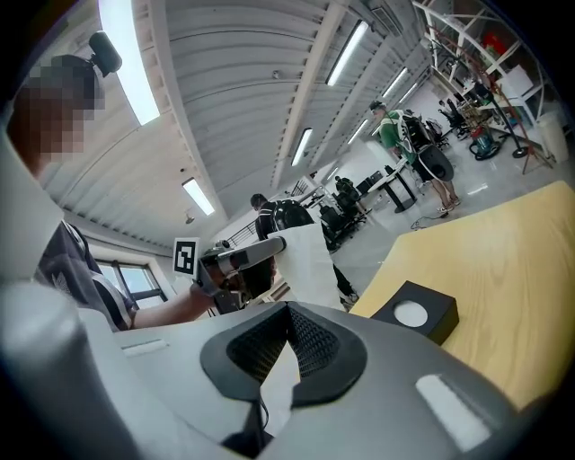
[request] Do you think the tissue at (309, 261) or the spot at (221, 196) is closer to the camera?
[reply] The tissue at (309, 261).
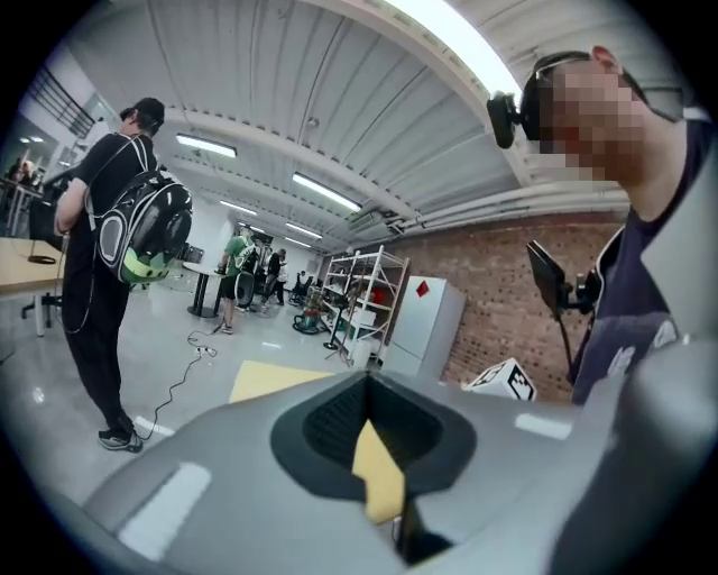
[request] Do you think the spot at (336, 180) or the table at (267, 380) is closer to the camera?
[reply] The table at (267, 380).
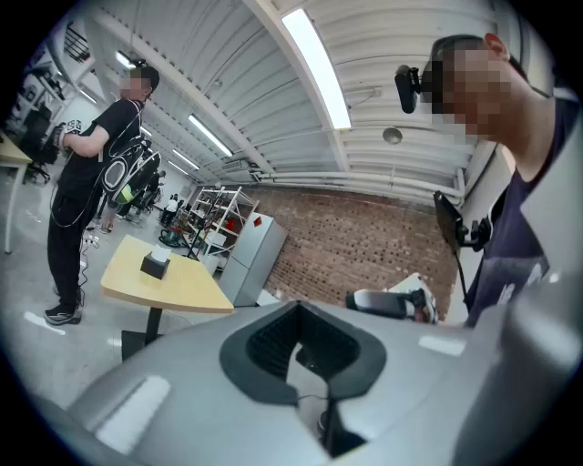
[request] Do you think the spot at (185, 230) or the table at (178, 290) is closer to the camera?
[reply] The table at (178, 290).
